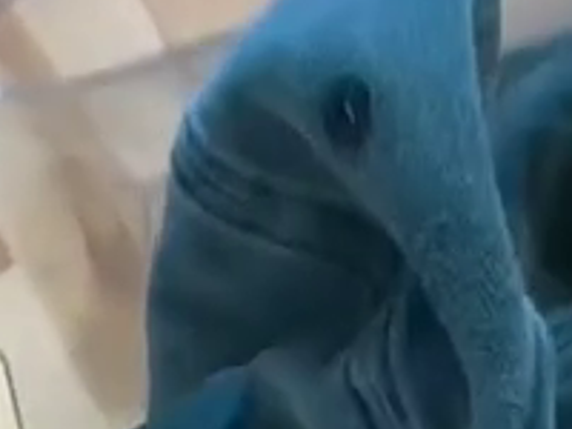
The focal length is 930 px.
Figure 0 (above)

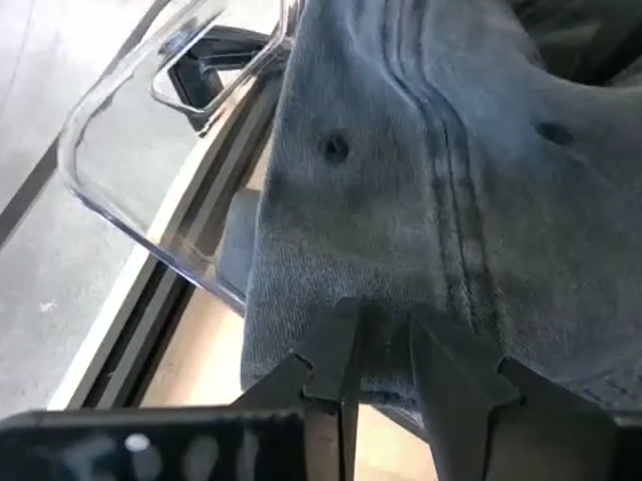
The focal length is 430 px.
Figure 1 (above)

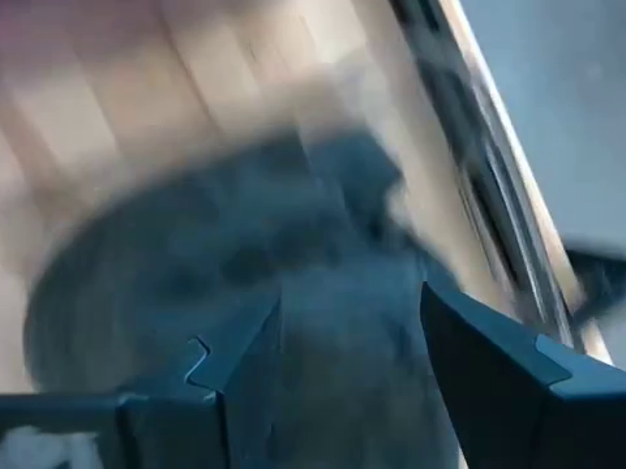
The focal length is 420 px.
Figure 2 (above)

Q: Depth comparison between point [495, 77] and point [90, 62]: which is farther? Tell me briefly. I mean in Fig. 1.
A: It would be point [90, 62].
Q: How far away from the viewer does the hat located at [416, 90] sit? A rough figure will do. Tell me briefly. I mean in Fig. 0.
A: I'd say 10 cm.
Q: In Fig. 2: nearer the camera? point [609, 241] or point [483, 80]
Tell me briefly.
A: Point [483, 80] is closer to the camera.
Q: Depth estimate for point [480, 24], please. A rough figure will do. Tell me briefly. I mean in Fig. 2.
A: Approximately 110 cm.
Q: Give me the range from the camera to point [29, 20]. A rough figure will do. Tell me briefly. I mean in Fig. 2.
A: Estimated at 24 cm.
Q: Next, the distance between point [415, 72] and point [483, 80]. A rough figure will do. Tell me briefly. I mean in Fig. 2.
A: Estimated: 4 cm.
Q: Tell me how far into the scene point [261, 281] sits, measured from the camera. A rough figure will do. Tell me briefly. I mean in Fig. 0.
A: Close to 12 cm.
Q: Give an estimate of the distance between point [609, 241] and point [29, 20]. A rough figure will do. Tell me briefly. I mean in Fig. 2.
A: It comes to 135 cm.
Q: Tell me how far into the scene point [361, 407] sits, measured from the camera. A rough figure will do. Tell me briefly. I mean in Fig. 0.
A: Approximately 11 cm.
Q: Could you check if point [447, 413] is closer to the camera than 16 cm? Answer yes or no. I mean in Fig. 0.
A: Yes.
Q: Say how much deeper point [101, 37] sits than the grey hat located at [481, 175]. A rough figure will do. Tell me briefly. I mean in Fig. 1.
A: It's 157 cm farther away.
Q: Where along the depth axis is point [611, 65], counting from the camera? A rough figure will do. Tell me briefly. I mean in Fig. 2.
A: I'd say 115 cm.
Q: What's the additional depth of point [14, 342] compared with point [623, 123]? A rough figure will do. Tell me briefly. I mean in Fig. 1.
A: 106 cm, approximately.
